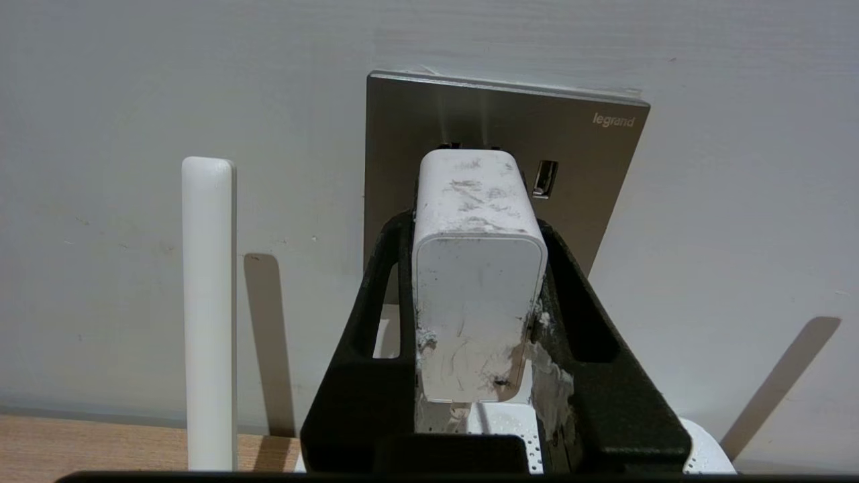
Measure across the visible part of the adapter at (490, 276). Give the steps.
Real size ≈ 3.0 cm
Opposite edges: (412, 276), (543, 276)
Apparent size = 543 − 412 = 131 px
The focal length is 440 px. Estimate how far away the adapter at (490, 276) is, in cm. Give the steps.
Depth = focal length × real size ÷ apparent size = 440 × 3.0 ÷ 131 = 10.1 cm
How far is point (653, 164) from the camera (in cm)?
15.3
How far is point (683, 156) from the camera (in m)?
0.15
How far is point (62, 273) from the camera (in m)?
0.18
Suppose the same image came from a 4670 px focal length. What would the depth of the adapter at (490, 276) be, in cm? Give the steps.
Depth = focal length × real size ÷ apparent size = 4670 × 3.0 ÷ 131 = 106.9 cm
